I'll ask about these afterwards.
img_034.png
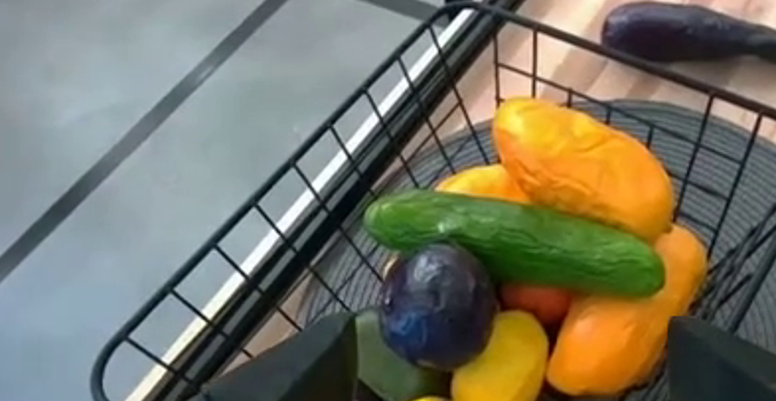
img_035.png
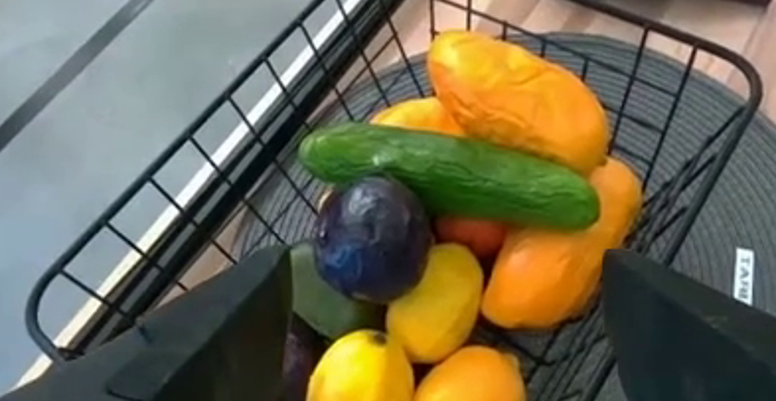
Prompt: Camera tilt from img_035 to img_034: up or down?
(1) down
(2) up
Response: 2

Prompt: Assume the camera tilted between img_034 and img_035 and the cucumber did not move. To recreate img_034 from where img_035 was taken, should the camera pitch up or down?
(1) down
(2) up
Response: 2

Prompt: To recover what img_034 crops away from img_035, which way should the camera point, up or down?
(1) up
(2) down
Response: 2

